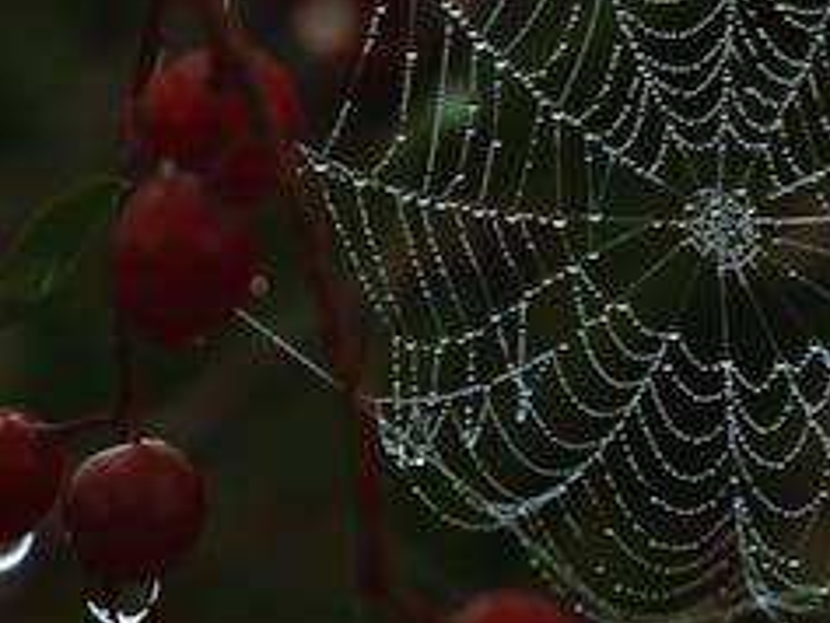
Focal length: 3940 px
<question>Is the berry stem seen at column 281, row 166 nearer to the camera than the green leaf seen at column 36, row 260, or the other way round?</question>
<answer>the berry stem</answer>
<question>Please tell me the depth of the cluster of red berries seen at column 197, row 197 as seen from the camera.</question>
<answer>22.9 centimetres</answer>
<question>At what distance from the camera does pixel column 772, row 8 appear?</question>
<answer>35.6 centimetres</answer>
<question>What's the camera depth reading for pixel column 499, row 502?</question>
<answer>35.4 centimetres</answer>
<question>I need to know if pixel column 618, row 379 is closer than 27 centimetres to the camera. (Y/N)</question>
<answer>N</answer>
<question>Work out how far pixel column 772, row 8 is from the berry stem seen at column 281, row 166.</question>
<answer>15.5 centimetres</answer>
